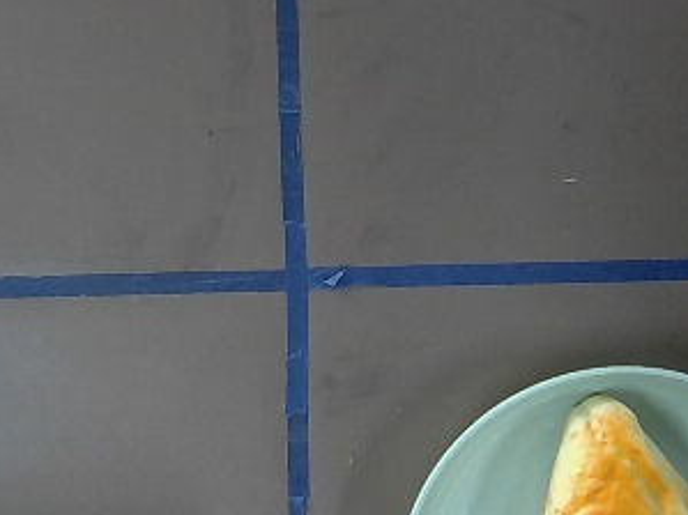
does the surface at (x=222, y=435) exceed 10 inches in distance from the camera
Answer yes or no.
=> Yes.
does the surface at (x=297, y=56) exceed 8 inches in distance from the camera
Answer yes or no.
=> Yes.
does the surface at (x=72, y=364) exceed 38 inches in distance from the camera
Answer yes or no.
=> No.
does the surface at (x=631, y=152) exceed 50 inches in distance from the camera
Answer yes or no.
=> No.
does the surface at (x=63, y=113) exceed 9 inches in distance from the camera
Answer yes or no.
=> Yes.
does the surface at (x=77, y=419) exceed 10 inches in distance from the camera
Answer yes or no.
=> Yes.
